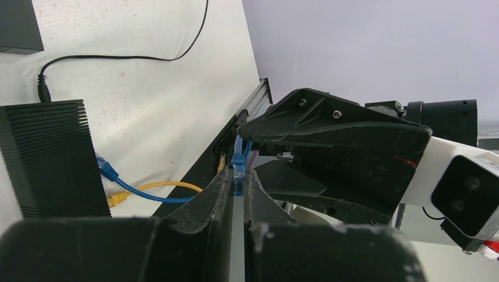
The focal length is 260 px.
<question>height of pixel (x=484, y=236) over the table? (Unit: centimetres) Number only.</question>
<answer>35.2</answer>
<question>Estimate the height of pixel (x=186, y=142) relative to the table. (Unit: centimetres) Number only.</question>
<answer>0.0</answer>
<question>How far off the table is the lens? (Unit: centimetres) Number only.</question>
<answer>28.5</answer>
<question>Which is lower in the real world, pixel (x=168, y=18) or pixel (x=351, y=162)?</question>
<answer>pixel (x=168, y=18)</answer>
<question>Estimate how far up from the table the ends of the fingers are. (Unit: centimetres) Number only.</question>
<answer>21.9</answer>
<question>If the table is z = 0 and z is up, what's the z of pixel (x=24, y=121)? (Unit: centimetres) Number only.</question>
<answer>2.7</answer>
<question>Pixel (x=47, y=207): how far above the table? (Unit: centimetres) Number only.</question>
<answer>2.6</answer>
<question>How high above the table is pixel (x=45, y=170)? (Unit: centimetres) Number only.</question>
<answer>2.7</answer>
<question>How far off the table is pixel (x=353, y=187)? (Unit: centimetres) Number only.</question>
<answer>27.9</answer>
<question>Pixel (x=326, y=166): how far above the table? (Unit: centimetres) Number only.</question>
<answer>25.9</answer>
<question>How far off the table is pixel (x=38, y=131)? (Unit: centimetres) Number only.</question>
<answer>2.7</answer>
